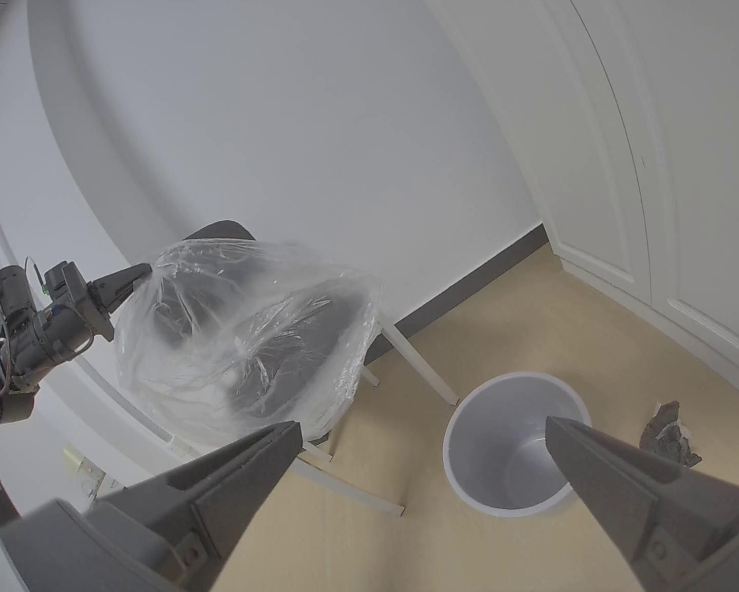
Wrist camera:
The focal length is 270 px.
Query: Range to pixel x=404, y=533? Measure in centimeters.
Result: 50.7 cm.
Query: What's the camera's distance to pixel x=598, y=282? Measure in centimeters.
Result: 58.2 cm.
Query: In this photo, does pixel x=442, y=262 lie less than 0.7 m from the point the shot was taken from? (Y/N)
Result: N.
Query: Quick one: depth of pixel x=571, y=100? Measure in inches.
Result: 11.9 in.
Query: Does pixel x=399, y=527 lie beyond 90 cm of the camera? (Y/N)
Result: N.
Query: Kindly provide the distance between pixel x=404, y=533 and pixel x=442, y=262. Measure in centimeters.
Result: 86.2 cm.
